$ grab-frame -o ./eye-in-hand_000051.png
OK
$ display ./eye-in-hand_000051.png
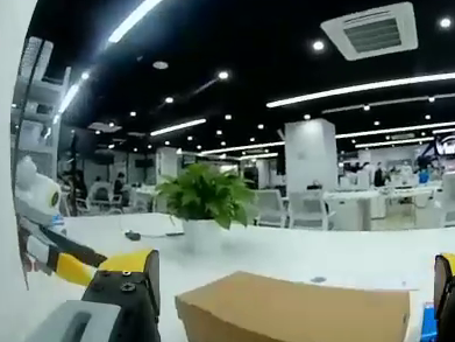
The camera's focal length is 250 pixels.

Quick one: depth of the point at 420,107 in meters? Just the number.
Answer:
4.14
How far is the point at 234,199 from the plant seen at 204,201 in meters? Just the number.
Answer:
0.11
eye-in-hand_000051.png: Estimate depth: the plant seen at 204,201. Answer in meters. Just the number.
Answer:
0.83
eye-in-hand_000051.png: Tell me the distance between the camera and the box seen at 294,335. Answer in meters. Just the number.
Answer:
0.21
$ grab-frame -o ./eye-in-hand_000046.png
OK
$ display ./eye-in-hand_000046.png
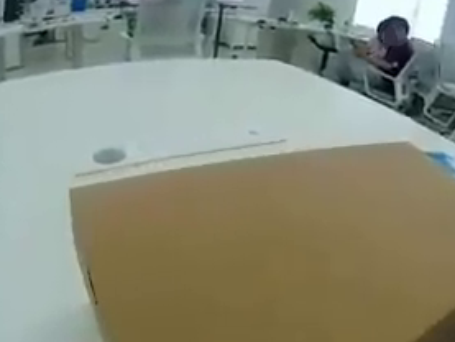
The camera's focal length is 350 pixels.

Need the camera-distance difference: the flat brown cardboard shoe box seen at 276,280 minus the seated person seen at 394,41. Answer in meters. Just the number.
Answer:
-2.52
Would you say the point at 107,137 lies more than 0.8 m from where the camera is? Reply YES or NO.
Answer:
NO
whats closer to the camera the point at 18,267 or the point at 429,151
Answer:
point at 18,267
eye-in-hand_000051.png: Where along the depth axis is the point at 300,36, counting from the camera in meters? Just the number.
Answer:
2.45
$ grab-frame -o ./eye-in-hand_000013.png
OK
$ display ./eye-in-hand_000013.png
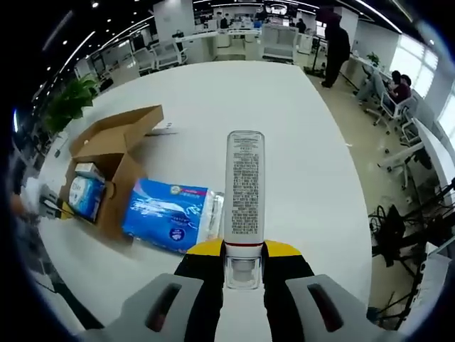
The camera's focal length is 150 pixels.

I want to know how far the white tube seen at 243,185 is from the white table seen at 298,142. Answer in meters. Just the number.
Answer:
0.28
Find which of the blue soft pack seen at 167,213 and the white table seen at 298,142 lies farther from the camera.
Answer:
white table
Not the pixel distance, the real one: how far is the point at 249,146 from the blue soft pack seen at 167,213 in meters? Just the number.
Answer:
0.15
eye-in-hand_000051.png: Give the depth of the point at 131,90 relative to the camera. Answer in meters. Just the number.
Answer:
4.07
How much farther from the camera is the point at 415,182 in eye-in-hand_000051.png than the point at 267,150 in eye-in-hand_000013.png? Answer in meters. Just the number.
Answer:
3.87
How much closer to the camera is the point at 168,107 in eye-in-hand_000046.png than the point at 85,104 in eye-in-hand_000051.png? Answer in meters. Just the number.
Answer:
3.96
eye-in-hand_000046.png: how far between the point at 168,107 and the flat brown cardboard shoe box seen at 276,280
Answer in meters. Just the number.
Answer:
0.50
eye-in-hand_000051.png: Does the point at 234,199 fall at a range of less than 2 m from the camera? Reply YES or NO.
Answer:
YES
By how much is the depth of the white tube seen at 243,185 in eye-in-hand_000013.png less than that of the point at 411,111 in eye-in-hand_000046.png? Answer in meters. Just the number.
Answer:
2.89
